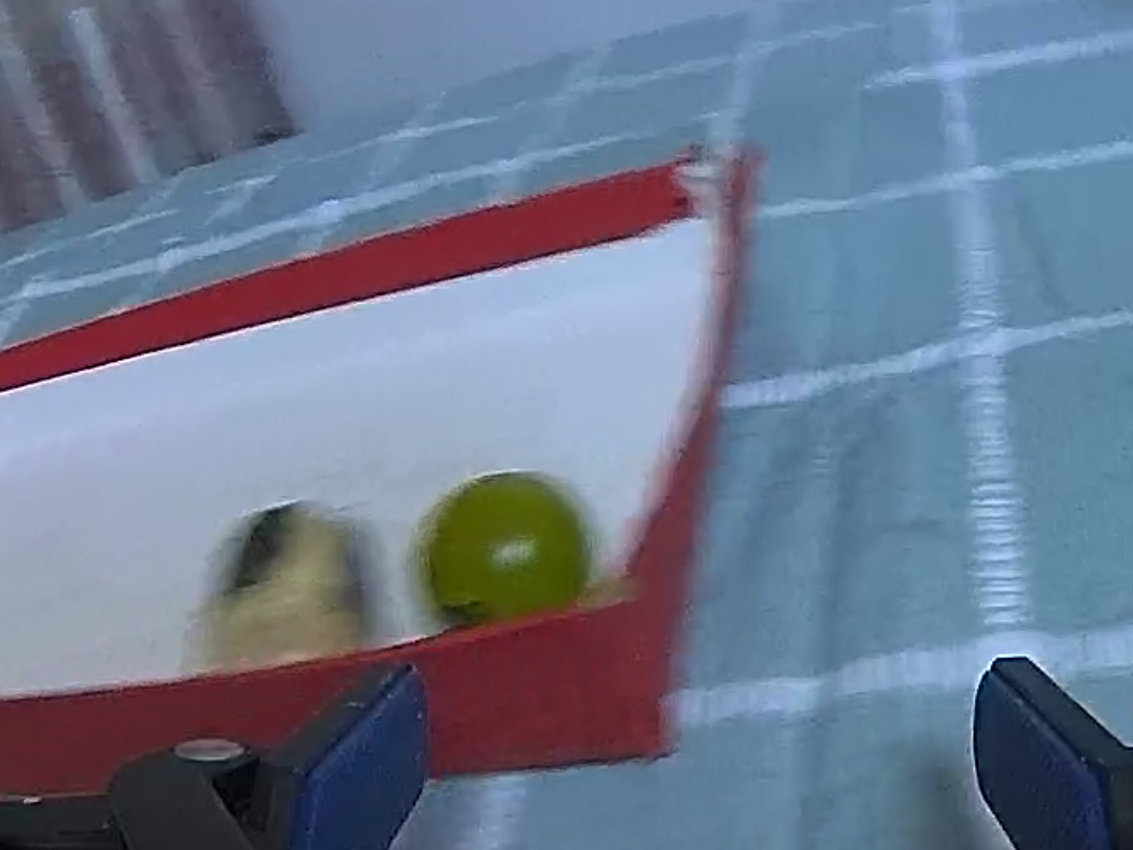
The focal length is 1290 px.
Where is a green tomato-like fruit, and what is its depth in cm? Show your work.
Position in the image: (503, 546)
Opposite edges: (421, 566), (585, 526)
Span in pixels = √((585 − 421)² + (566 − 526)²) = 169 px
True span ≈ 3.2 cm
Distance = focal length × true span ÷ span in pixels = 1290 × 3.2 ÷ 169 = 24.4 cm
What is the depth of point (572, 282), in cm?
37.2
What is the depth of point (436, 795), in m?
0.219
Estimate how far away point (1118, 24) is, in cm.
47.7
